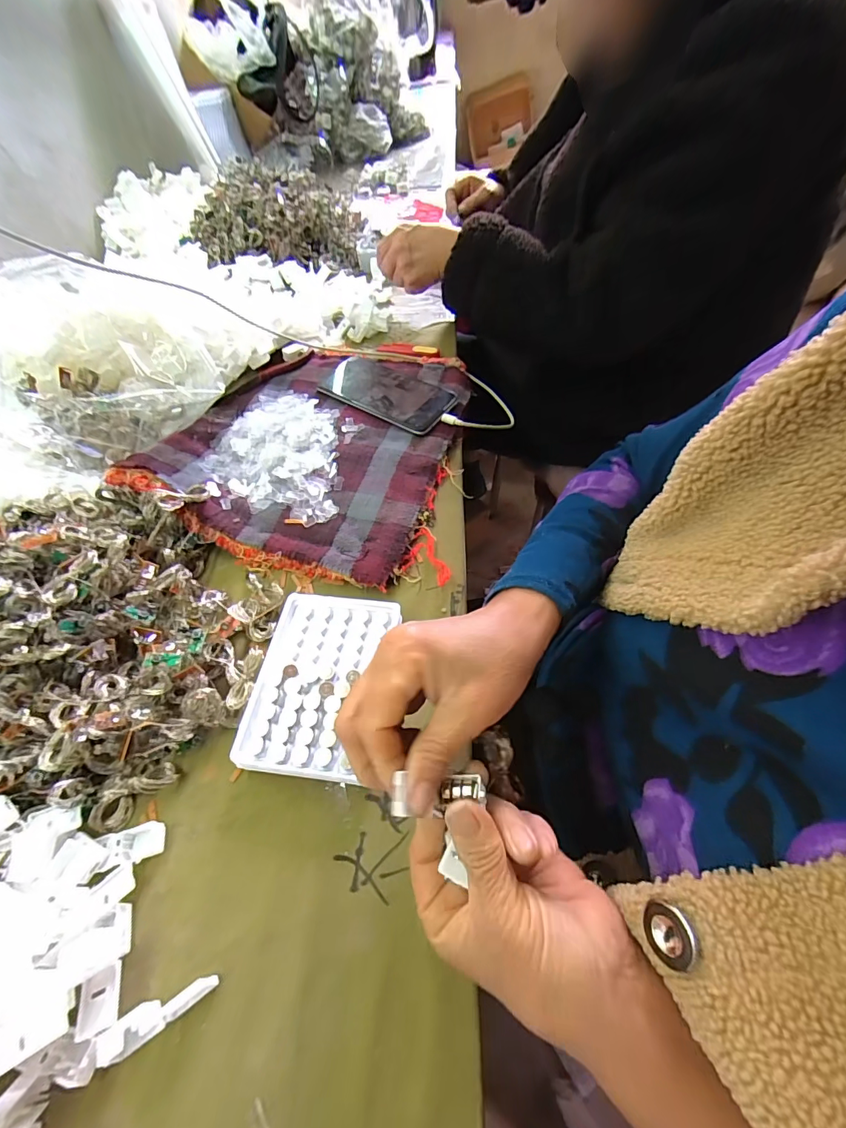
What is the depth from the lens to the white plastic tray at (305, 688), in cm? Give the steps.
Edge pixels: (339, 596), (289, 776)
Physical size across the line of sight ≈ 13.7 cm
Apparent size = sqrt((339 - 289)^2 + (776 - 596)^2) = 187 px
Focal length ≈ 440 px
Depth = focal length * physical size / apparent size = 440 * 13.7 / 187 = 32.2 cm
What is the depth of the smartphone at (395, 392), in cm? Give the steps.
Edge pixels: (338, 363), (451, 412)
Physical size across the line of sight ≈ 14.5 cm
Apparent size = sqrt((451 - 338)^2 + (412 - 363)^2) = 123 px
Depth = focal length * physical size / apparent size = 440 * 14.5 / 123 = 51.9 cm
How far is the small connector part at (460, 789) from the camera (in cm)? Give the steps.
Edge pixels: (439, 791), (486, 790)
Physical size across the line of sight ≈ 2.3 cm
Apparent size = sqrt((486 - 439)^2 + (791 - 790)^2) = 47 px
Depth = focal length * physical size / apparent size = 440 * 2.3 / 47 = 21.5 cm
